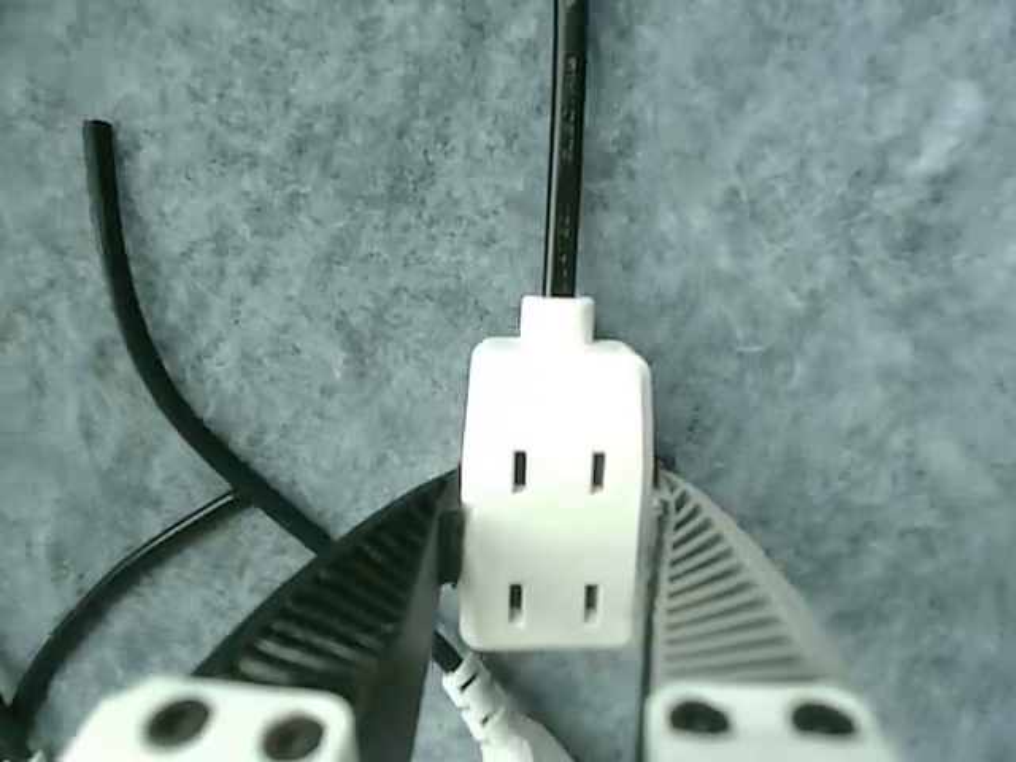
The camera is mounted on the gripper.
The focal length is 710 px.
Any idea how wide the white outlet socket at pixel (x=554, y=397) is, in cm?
3.0cm
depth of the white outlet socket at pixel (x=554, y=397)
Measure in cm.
11.1cm
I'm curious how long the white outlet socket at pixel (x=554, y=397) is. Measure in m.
0.057m
